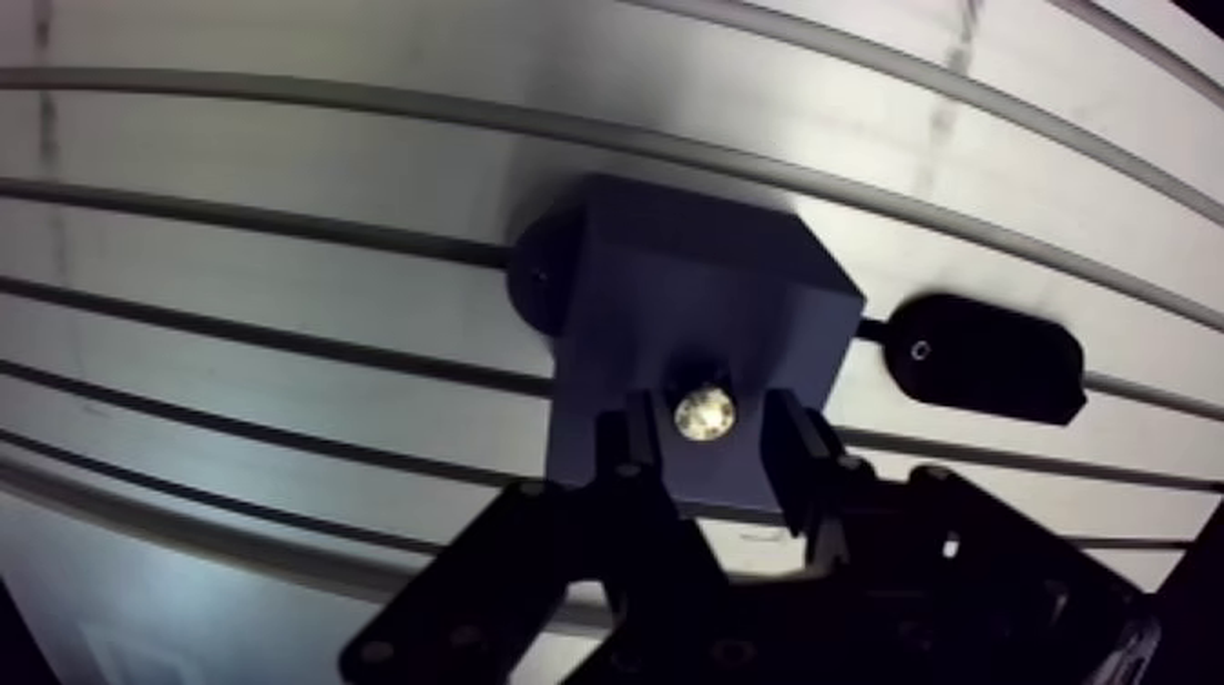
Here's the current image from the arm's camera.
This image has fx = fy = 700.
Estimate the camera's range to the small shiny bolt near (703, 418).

17.9 centimeters

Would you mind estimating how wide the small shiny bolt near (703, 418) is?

1.6 centimeters

